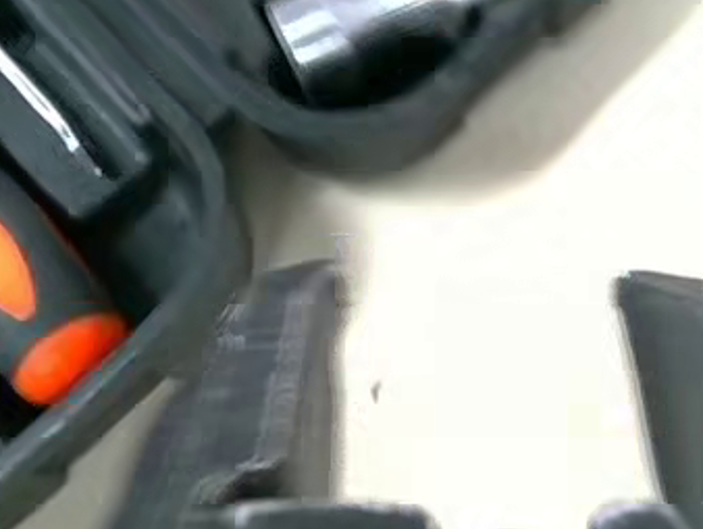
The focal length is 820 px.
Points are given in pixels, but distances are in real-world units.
From point x=496, y=334 to point x=471, y=69 it is 5.3 cm.
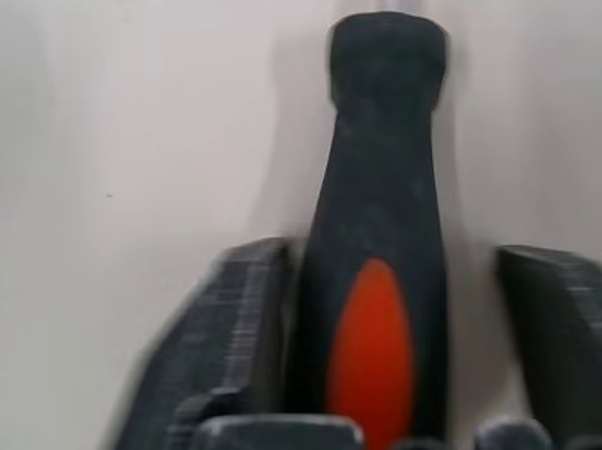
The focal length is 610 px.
From point x=181, y=188 to the black-and-orange screwdriver at x=372, y=293 it is 4.1 cm.
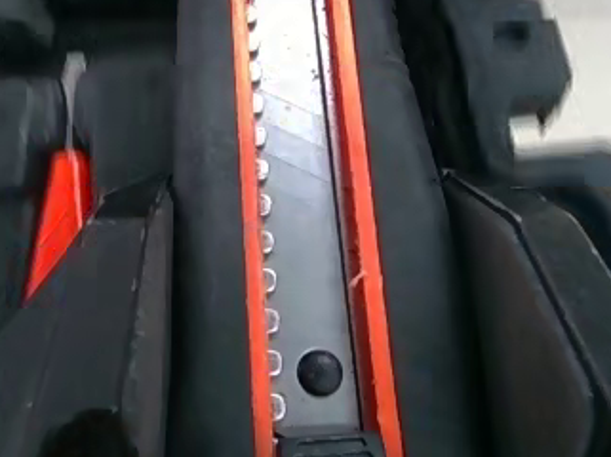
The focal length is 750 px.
From point x=50, y=212 to the orange-black utility knife at x=288, y=212 it is 4.3 cm.
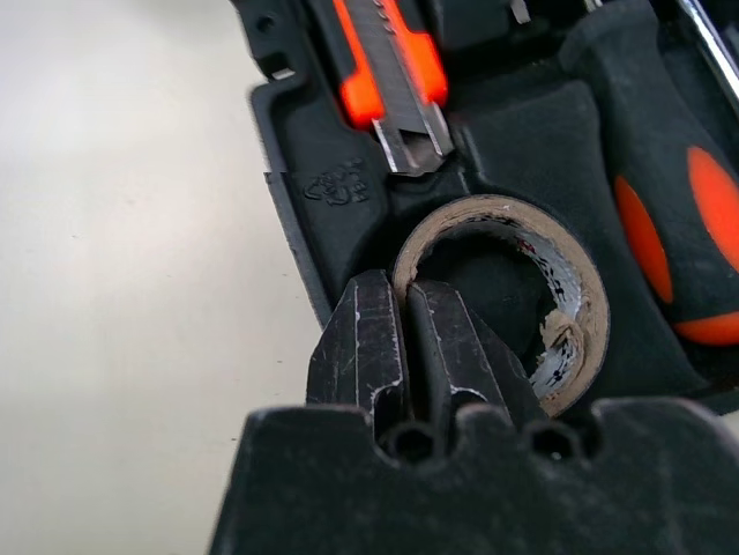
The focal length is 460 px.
From the small dark tape roll at x=508, y=300 to point x=438, y=360 it is 4.7 cm.
